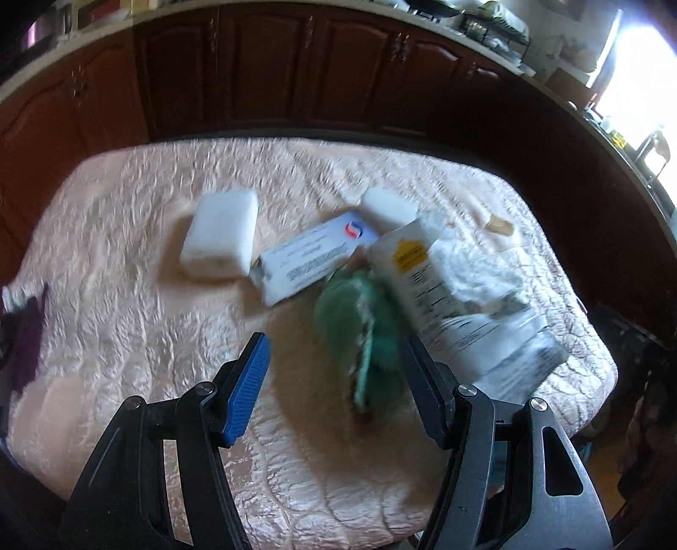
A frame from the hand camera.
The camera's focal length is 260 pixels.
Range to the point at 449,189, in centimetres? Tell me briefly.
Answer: The z-distance from the camera to the point at 449,189 is 36 centimetres.
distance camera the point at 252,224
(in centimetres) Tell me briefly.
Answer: Relative to the camera, the point at 252,224 sits at a depth of 23 centimetres.
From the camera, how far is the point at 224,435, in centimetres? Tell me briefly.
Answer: Looking through the camera, the point at 224,435 is about 6 centimetres away.
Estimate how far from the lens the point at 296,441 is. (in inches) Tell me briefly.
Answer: The distance from the camera to the point at 296,441 is 6 inches.
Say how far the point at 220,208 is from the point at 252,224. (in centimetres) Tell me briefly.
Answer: The point at 220,208 and the point at 252,224 are 4 centimetres apart.
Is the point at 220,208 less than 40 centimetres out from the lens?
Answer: yes
